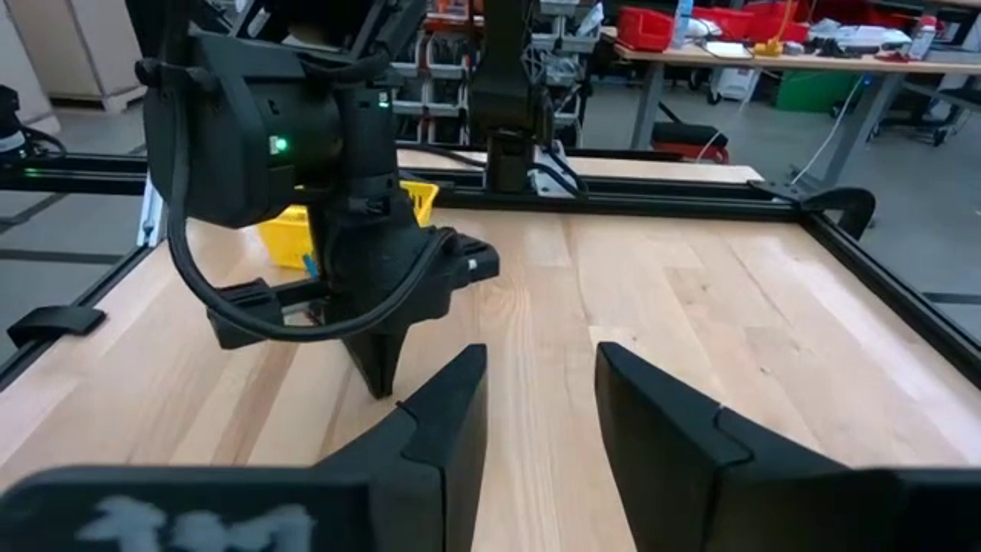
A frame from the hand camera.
[request] Is the yellow basket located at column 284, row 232 leftwards compared to the claw?
A) No
B) Yes
[reply] B)
[request] What advance is still needed to bring the fingertips level with the yellow basket?
A) 63.1 cm
B) 118.7 cm
C) 223.6 cm
D) 33.5 cm
[reply] D)
